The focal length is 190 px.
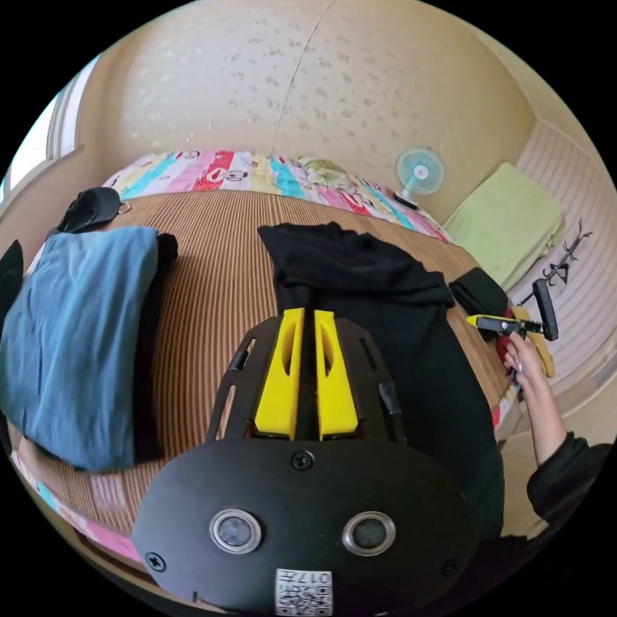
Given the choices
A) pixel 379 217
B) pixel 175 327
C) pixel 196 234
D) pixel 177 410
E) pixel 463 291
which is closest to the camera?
pixel 177 410

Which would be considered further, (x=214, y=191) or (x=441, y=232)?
(x=441, y=232)

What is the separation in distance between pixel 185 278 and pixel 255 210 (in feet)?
1.05

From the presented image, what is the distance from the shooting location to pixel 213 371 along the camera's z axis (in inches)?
8.53

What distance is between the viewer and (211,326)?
0.835 ft

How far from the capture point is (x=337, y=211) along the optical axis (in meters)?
0.67

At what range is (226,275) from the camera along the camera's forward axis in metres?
0.32

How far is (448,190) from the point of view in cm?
136.7

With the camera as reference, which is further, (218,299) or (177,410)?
(218,299)

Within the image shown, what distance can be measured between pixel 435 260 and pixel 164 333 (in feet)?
3.03

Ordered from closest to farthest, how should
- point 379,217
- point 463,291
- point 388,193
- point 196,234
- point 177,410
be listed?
point 177,410
point 196,234
point 463,291
point 379,217
point 388,193

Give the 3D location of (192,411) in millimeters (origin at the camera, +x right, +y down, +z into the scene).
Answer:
(-140, 122, 177)

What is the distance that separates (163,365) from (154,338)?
4.6 cm

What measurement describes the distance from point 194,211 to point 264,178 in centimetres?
43.9

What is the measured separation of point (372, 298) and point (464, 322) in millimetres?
390

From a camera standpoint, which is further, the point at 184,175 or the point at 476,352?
the point at 184,175

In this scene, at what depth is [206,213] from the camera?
17.06 inches

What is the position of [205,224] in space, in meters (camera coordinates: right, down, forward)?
(-0.261, -0.214, 0.403)

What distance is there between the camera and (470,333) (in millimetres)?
455

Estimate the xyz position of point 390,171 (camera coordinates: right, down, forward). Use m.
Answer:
(0.674, -1.141, 1.214)

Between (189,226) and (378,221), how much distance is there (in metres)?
0.73

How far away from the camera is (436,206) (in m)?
1.53

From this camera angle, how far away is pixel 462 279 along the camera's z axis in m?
0.55
